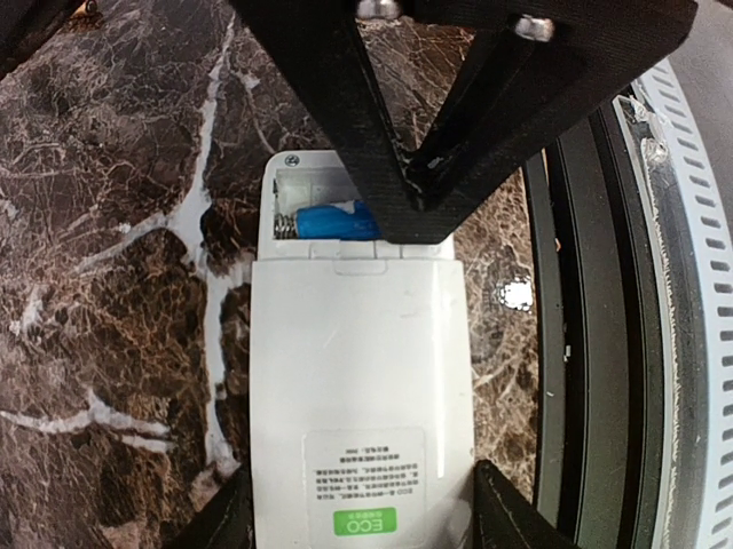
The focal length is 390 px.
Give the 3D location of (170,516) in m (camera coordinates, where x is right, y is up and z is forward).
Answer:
(-0.054, -0.070, 0.090)

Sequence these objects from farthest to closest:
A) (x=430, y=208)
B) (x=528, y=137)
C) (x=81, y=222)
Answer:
(x=81, y=222) > (x=430, y=208) > (x=528, y=137)

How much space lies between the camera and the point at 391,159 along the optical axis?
0.242 feet

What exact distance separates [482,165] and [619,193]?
0.334 ft

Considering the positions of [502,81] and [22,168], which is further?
[22,168]

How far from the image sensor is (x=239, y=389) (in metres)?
0.103

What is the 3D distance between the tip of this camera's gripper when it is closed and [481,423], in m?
0.038

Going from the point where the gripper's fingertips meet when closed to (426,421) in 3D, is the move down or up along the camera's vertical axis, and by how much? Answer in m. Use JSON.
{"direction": "up", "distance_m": 0.020}

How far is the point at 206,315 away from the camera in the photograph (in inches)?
4.24

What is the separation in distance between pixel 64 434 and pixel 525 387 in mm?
145

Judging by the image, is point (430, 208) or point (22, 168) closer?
point (430, 208)

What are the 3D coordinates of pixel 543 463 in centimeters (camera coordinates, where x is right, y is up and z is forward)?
(5.8, -5.9, 10.3)

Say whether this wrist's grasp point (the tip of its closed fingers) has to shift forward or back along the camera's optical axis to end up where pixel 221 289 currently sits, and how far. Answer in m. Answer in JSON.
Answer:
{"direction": "forward", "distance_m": 0.018}

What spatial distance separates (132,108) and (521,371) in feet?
0.547

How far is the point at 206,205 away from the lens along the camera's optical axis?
0.382ft

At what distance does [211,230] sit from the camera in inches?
4.51

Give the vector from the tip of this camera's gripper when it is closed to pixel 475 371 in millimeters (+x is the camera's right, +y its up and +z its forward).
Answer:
(33, 26, 18)

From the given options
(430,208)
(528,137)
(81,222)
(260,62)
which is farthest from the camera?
(260,62)

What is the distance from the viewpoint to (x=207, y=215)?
0.116 metres

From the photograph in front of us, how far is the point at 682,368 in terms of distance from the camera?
0.368ft

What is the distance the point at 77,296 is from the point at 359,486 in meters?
0.103

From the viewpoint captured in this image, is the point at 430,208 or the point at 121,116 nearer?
the point at 430,208

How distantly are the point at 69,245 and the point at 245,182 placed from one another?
6.6cm

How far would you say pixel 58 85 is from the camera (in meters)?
0.126

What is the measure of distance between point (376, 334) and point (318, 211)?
36 millimetres

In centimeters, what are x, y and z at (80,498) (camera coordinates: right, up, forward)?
(-8.6, -6.9, 8.8)

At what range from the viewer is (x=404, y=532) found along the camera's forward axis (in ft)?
0.261
